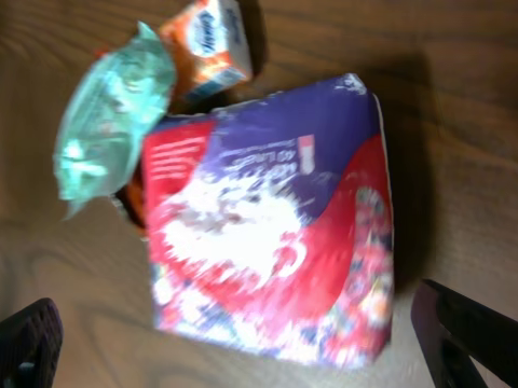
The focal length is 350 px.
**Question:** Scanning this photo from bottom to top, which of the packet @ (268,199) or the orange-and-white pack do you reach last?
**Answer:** the orange-and-white pack

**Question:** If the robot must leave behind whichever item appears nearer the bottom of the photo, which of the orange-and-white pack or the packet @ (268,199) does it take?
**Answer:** the orange-and-white pack

